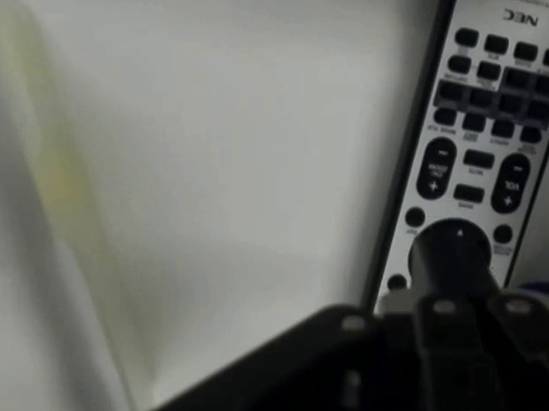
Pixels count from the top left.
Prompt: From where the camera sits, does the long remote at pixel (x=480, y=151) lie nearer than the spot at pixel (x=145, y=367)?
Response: Yes

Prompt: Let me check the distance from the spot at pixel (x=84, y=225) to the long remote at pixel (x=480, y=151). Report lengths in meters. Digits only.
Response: 0.141

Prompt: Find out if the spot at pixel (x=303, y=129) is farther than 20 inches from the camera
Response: No

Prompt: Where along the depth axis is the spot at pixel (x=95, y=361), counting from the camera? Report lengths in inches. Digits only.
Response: 9.9

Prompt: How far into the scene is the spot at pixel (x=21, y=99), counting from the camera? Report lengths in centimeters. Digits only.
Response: 22.5

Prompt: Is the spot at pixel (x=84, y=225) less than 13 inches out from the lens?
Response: Yes

